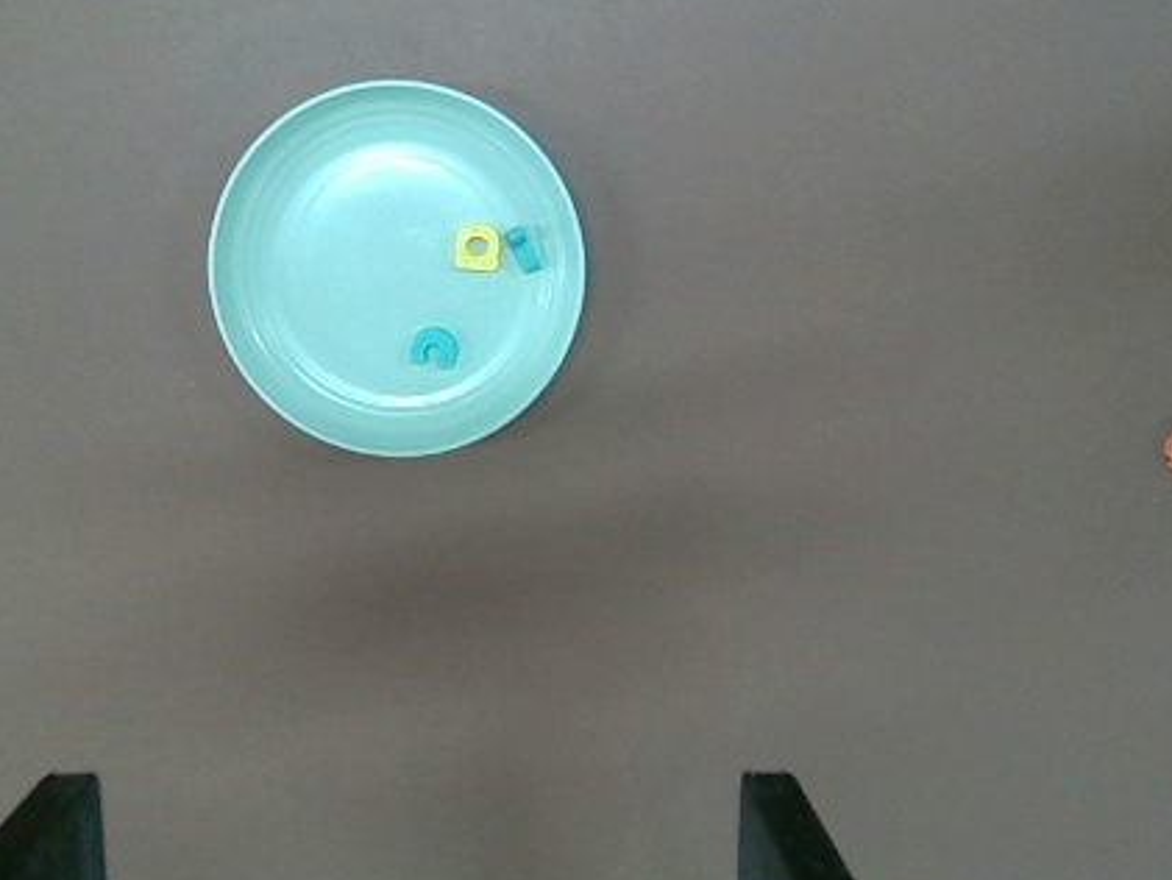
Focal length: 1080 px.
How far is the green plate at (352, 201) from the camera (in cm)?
56.8
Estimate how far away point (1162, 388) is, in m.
0.611
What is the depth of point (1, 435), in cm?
60.4
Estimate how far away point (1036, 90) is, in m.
0.575
